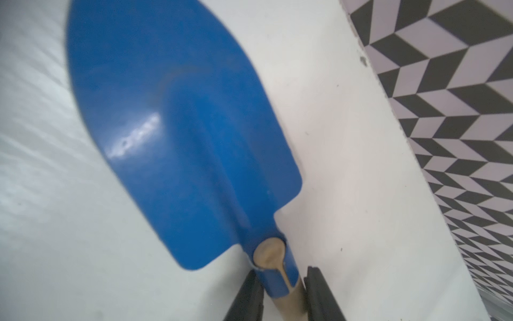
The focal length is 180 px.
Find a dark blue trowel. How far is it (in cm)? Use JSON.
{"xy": [180, 174], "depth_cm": 6.9}
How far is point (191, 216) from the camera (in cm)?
7.4
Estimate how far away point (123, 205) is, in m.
0.068
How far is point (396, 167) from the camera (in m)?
0.147
